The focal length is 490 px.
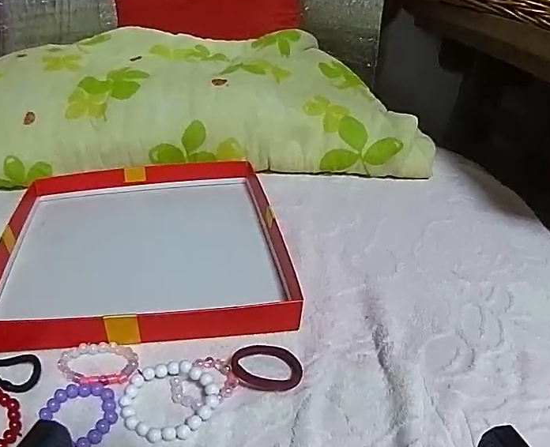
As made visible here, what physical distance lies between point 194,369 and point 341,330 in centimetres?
12.4

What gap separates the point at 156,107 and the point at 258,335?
35.3cm

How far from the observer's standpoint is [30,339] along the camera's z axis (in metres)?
0.33

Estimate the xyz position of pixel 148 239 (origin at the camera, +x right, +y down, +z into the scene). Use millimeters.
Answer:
(-124, 15, 468)

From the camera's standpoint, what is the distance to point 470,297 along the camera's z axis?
0.43 m

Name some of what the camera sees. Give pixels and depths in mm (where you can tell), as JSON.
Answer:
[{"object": "black hair tie", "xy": [3, 366]}, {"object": "green floral pillow", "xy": [136, 106], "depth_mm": 590}, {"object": "dark red bangle", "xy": [267, 366]}, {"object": "shallow red box", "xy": [136, 330], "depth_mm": 343}]

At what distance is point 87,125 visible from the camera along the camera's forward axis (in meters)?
0.58

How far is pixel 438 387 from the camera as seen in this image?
330 mm

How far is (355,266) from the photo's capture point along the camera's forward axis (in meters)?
0.47

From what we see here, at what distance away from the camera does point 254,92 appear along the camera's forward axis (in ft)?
2.00

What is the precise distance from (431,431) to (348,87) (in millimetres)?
560

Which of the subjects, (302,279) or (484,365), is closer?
(484,365)

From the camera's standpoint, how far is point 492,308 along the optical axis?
419 millimetres

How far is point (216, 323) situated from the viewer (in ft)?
1.16

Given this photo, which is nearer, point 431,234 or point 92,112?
point 431,234

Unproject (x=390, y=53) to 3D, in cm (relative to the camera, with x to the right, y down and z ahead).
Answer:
(28.0, -42.2, 111.8)

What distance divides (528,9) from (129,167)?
0.65m

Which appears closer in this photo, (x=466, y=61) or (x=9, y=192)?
(x=9, y=192)
